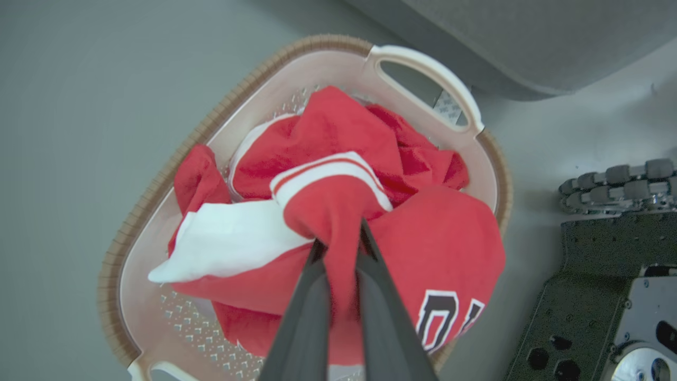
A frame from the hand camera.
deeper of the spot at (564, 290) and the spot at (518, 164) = the spot at (518, 164)
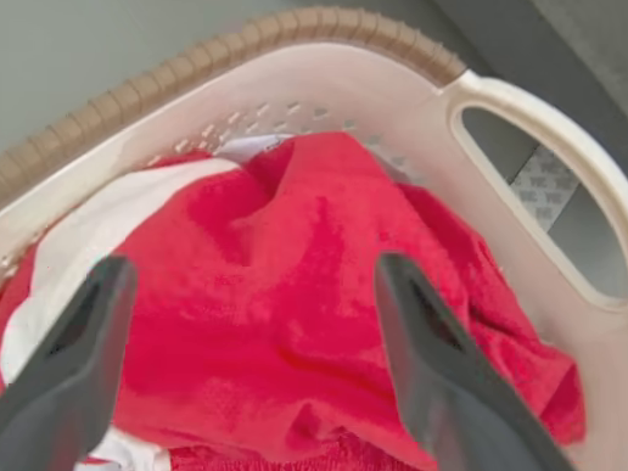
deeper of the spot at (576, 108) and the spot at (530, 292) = the spot at (576, 108)
